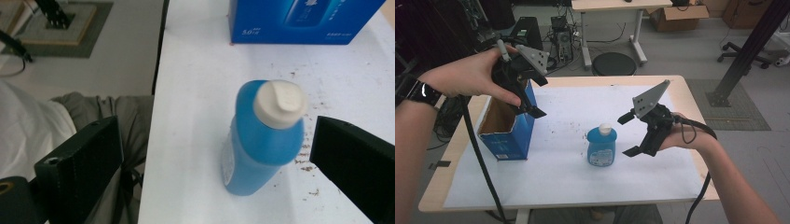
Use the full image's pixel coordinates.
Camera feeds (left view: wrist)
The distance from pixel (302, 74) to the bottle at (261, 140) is 29.8 cm.
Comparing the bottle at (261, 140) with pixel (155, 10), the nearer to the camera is the bottle at (261, 140).
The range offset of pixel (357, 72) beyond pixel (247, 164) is 21.2 cm.
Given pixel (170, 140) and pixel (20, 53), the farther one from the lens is pixel (20, 53).
